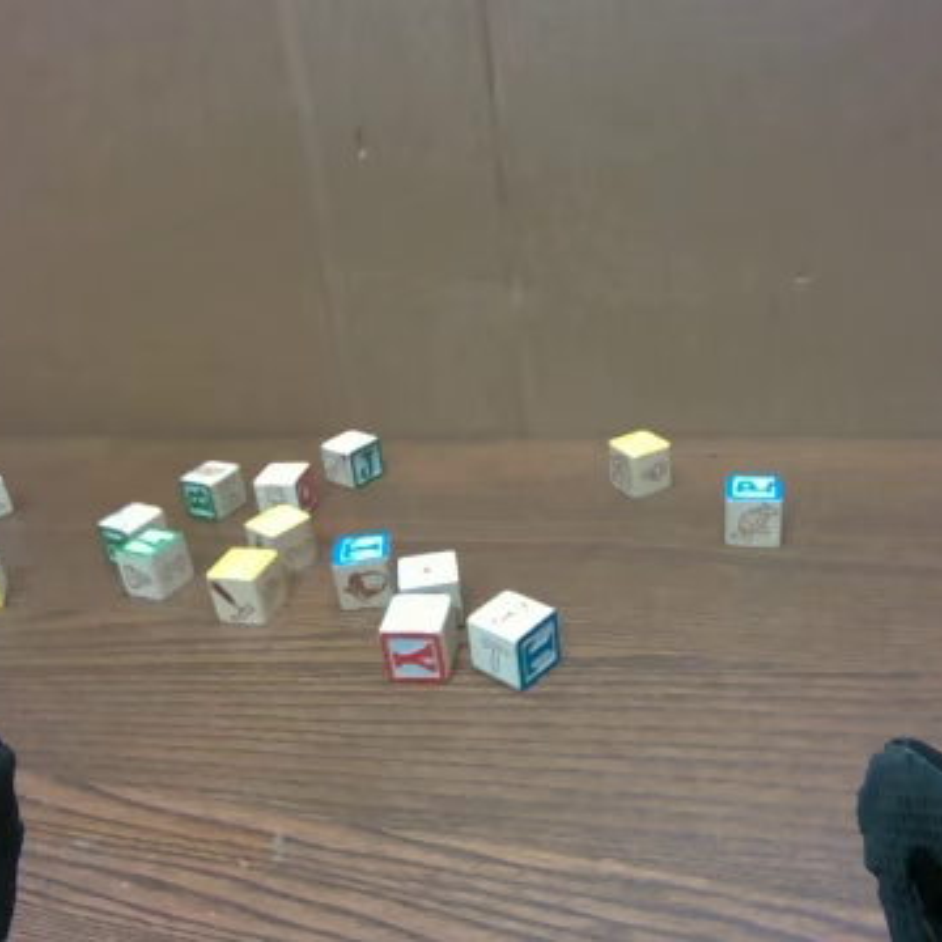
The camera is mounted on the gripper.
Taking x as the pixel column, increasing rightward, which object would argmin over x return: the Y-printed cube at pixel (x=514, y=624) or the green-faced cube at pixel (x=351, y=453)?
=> the green-faced cube
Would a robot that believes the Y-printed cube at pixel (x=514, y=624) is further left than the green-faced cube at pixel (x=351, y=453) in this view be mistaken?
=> yes
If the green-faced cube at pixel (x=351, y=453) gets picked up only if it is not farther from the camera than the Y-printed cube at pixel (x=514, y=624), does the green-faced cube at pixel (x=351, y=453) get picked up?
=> no
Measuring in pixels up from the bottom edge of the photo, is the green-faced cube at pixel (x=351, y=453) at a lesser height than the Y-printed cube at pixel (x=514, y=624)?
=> no
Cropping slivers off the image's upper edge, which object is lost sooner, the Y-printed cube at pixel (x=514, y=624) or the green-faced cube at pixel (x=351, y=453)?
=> the green-faced cube
